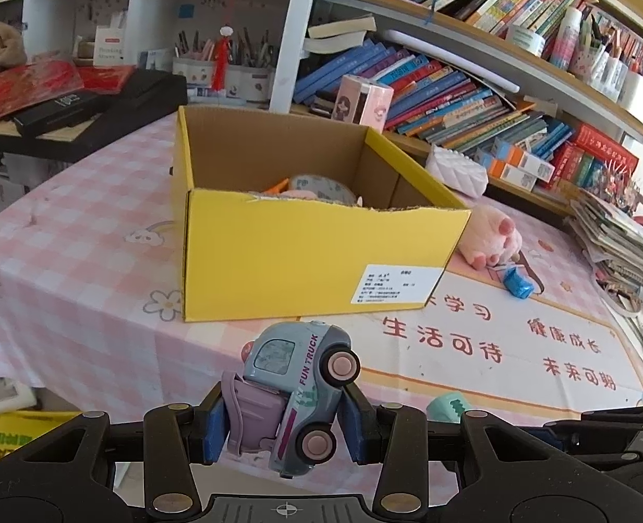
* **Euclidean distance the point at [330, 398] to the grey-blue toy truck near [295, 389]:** 0.012 metres.
